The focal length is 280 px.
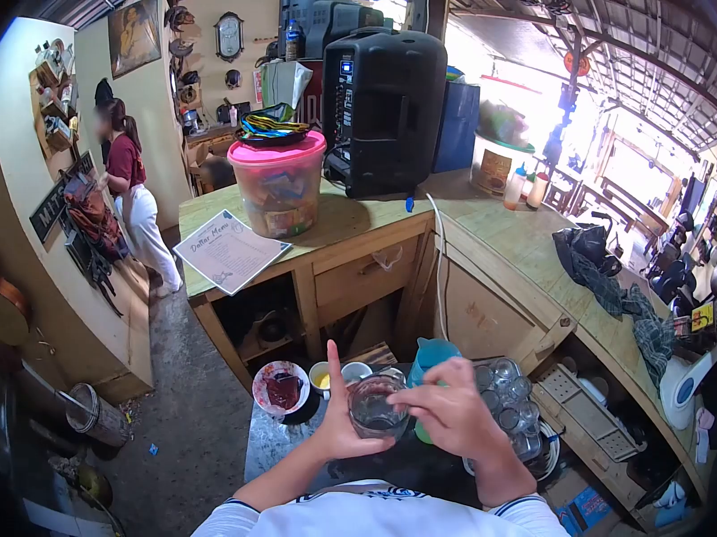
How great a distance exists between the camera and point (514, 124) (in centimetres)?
76.3

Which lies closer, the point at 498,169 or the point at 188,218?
the point at 188,218

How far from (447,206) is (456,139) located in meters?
0.487

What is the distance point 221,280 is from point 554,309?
2.813 feet

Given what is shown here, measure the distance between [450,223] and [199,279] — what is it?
2.457ft

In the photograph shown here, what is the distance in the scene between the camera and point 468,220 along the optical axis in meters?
0.848

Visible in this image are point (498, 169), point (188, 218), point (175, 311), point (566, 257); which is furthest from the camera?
point (175, 311)

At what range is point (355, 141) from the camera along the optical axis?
0.756 m

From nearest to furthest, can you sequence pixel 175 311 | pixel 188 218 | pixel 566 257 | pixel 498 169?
pixel 566 257 → pixel 188 218 → pixel 498 169 → pixel 175 311

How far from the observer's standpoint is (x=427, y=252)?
1001 mm

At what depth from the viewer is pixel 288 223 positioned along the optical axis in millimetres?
706

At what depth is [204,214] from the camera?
0.819 meters

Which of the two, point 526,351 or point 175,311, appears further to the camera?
point 175,311

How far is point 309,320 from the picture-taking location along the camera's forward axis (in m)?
0.879

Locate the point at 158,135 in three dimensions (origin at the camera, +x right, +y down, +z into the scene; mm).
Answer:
(-2037, -1327, 1998)

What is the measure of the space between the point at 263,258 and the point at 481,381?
65.1cm

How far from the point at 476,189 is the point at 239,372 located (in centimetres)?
111.7

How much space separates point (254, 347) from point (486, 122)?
1.156 metres

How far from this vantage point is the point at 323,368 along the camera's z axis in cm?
71.4

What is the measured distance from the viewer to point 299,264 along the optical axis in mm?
712

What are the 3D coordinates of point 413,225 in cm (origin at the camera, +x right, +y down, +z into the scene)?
(18.1, -14.3, 89.6)

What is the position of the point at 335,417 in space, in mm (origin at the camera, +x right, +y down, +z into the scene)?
(-29, 191, 316)
